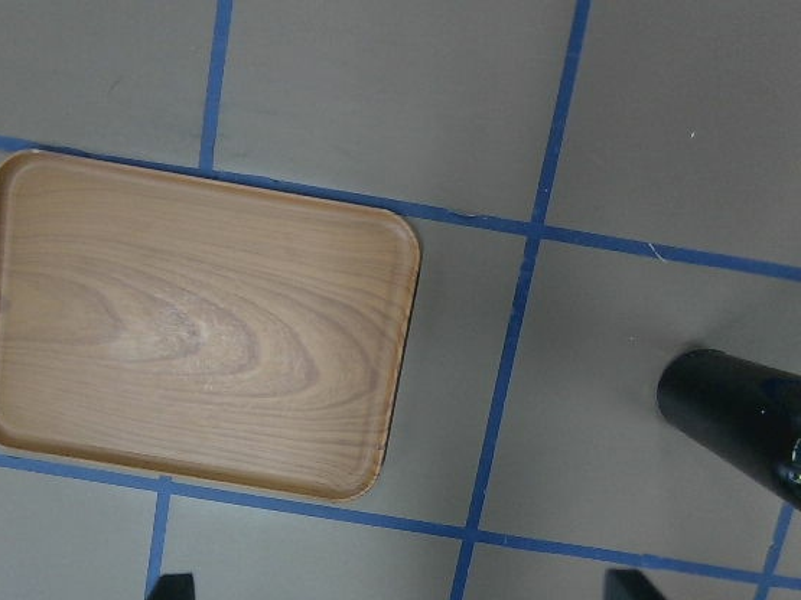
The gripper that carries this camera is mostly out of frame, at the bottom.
> The gripper needs to line up with the tray @ (186, 325); what side-to-side move does that take? (in inches) Answer in JSON. Count right as positive.
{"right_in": -5.2}
